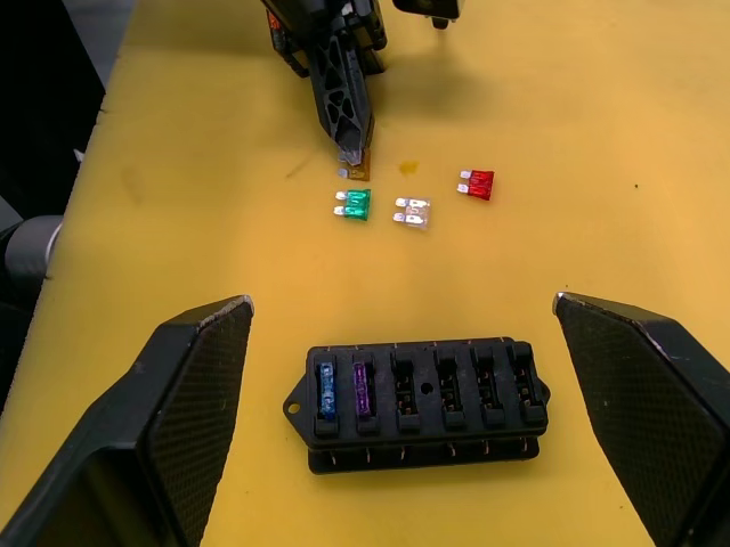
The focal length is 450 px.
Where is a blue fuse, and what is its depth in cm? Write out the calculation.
Location: (327, 409)
Edge pixels: (326, 362), (328, 419)
Apparent span = √((328 - 326)² + (419 - 362)²) = 57 px
Real span ≈ 2.1 cm
Distance from the camera = focal length × real span / apparent span = 450 × 2.1 / 57 = 16.6 cm
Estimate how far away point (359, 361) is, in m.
0.172
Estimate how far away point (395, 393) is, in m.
0.169
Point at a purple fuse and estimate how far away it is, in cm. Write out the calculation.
Location: (358, 367)
Edge pixels: (359, 361), (363, 417)
Apparent span = √((363 - 359)² + (417 - 361)²) = 56 px
Real span ≈ 2.0 cm
Distance from the camera = focal length × real span / apparent span = 450 × 2.0 / 56 = 16.1 cm
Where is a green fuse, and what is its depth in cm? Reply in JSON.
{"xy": [356, 199], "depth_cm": 23.6}
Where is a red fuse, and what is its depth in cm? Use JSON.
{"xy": [480, 179], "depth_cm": 24.8}
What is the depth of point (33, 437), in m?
0.175
